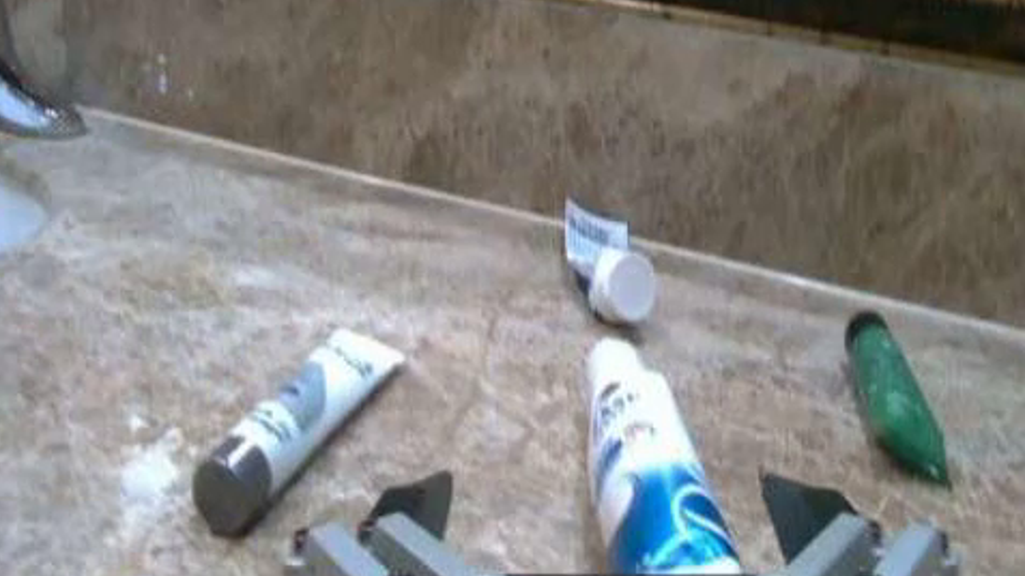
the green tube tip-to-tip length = 95 millimetres
